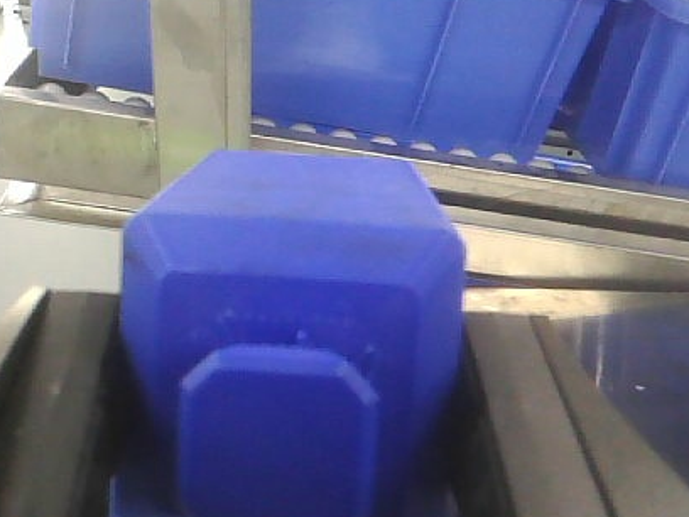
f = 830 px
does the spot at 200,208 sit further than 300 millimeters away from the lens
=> No
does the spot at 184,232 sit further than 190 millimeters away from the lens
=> No
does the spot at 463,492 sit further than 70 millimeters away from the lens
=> Yes
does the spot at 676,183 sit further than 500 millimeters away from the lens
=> Yes
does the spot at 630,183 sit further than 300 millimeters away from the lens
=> Yes
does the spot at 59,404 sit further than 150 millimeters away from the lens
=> No
